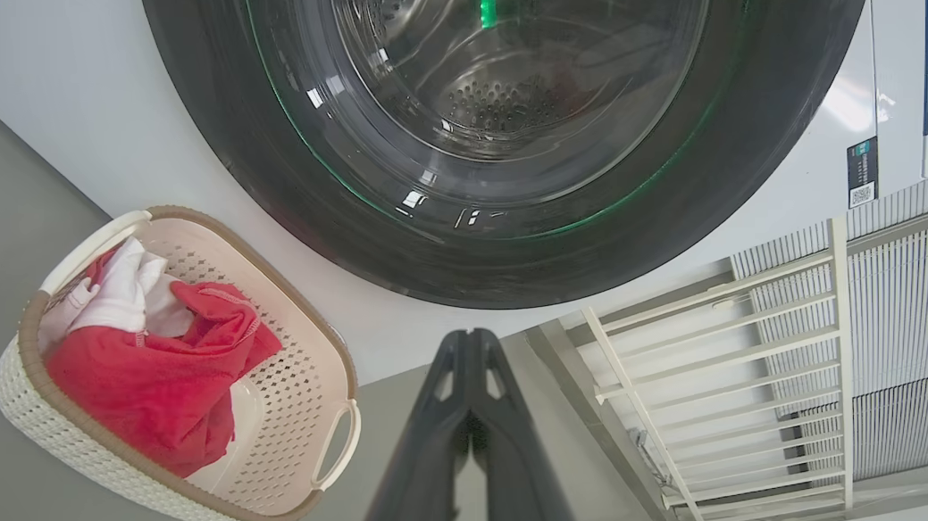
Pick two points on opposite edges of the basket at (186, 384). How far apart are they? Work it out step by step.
True size ≈ 25.5 cm
Endpoints: (109, 489), (272, 269)
Size in pixels = √((272 - 109)² + (489 - 269)²) = 274 px
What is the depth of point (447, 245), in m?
0.452
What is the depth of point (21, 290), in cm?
37.4
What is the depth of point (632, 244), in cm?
40.9
